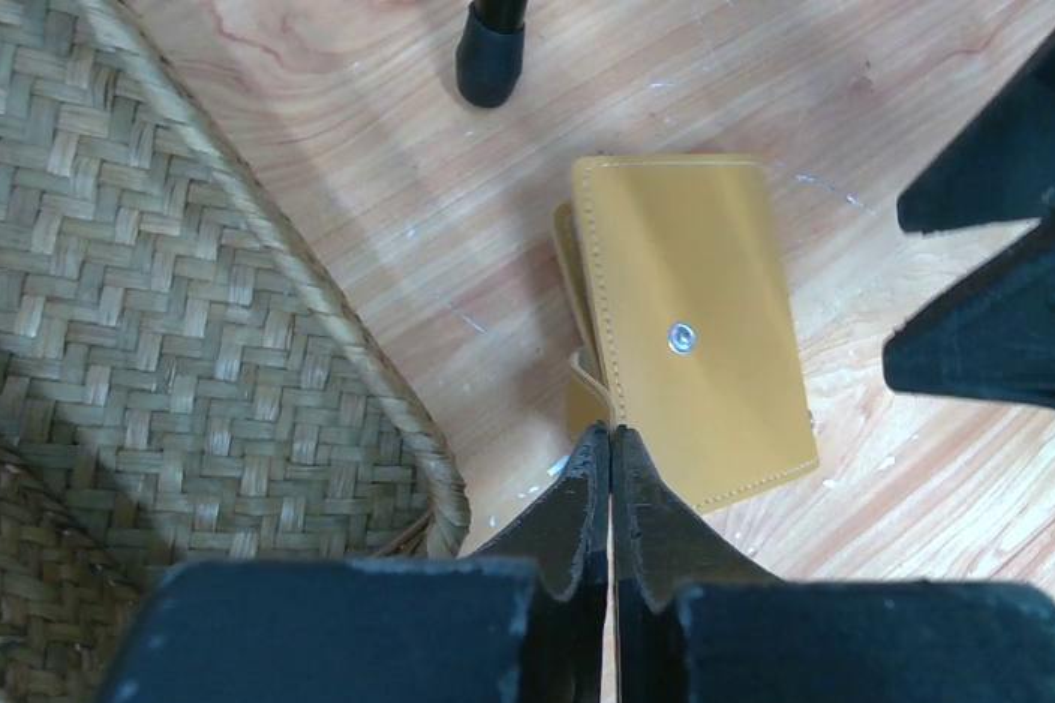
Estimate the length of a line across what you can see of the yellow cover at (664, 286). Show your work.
Real size ≈ 10.3 cm
Edge pixels: (641, 155), (704, 510)
Size in the image = sqrt((704 - 641)^2 + (510 - 155)^2) = 361 px
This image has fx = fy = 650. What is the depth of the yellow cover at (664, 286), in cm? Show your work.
Distance = focal length * real size / size in the image = 650 * 10.3 / 361 = 18.5 cm
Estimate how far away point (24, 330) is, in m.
0.161
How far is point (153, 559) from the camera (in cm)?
17.0
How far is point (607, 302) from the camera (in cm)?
17.6
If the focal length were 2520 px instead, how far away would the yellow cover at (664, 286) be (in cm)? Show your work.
Distance = focal length * real size / size in the image = 2520 * 10.3 / 361 = 71.9 cm
